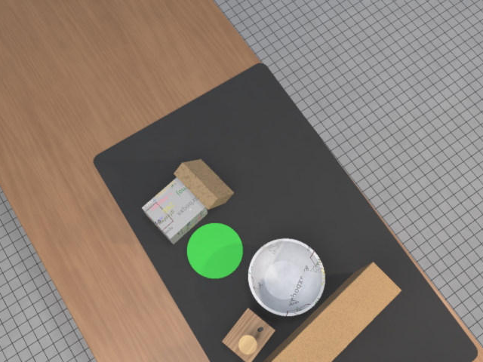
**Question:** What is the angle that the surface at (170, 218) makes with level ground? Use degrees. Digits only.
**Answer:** 0

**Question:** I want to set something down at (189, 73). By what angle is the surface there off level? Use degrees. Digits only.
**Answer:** 0

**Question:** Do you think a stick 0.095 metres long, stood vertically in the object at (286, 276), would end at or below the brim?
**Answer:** no

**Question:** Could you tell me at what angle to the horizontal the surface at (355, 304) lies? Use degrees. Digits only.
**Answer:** 0

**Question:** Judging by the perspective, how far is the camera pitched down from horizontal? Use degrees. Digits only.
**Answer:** 72

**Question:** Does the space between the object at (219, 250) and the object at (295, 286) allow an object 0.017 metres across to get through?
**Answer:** yes

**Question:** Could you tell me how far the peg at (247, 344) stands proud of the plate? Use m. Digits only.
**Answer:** 0.046

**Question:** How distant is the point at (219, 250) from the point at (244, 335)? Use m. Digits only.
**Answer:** 0.177

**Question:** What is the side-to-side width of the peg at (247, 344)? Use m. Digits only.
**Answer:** 0.030

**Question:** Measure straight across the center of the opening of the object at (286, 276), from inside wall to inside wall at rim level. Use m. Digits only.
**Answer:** 0.122

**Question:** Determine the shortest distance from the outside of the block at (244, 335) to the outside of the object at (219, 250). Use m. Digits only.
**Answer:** 0.069

